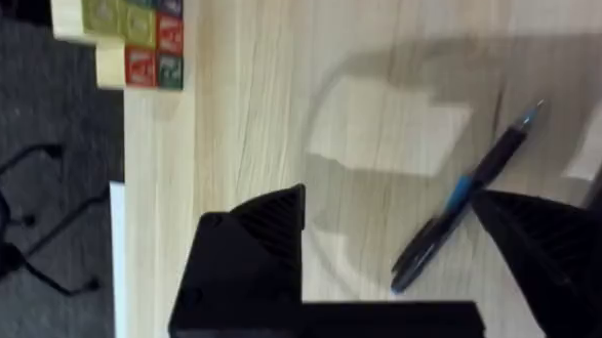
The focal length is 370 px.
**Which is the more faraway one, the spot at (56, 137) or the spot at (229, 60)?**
That's the spot at (56, 137).

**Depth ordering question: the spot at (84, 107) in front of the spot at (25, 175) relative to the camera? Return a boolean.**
True

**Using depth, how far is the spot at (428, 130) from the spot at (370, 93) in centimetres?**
Straight line: 4.5 centimeters.

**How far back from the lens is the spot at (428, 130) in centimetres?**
It's about 23.7 centimeters away.

